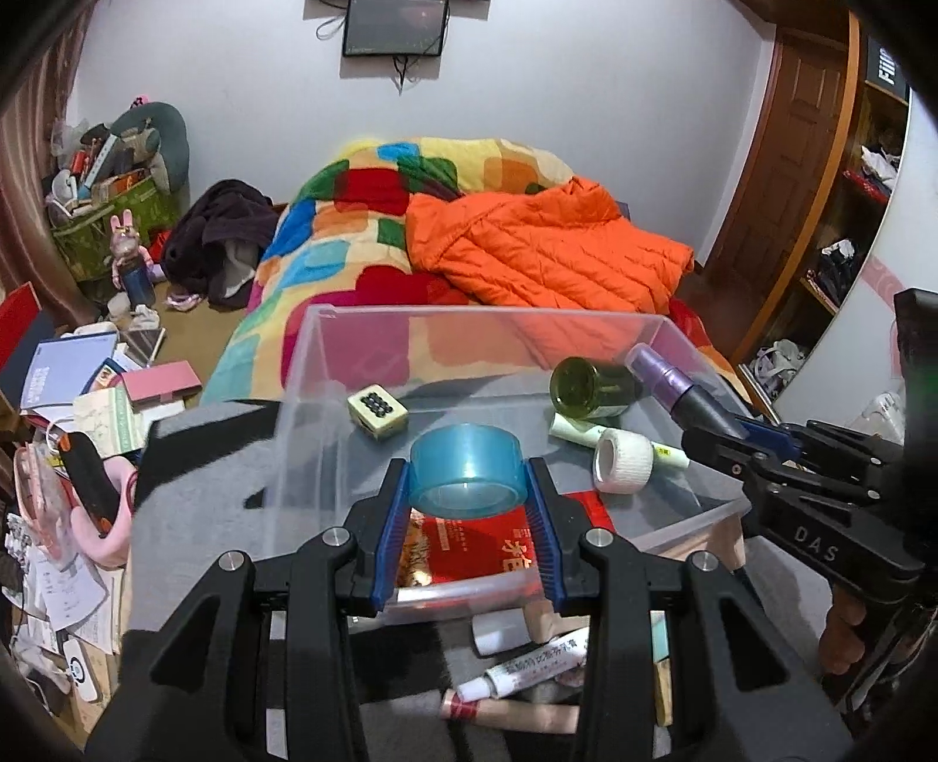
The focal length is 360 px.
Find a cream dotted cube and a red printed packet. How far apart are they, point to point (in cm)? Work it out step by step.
Cream dotted cube: pixel (377, 410), depth ~ 21.5 cm
Red printed packet: pixel (469, 551), depth ~ 14.9 cm
Difference across the image ~ 8.1 cm
Depth difference = 21.5 - 14.9 = 6.6 cm
Distance = sqrt(difference across the image**2 + depth difference**2) = sqrt(8.1**2 + 6.6**2) = 10.4 cm
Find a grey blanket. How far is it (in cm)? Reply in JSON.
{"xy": [206, 487], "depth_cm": 16.7}
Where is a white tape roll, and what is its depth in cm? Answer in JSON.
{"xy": [623, 459], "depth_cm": 18.6}
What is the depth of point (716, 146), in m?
1.427
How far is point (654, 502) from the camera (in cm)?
20.8
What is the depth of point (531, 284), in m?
0.489
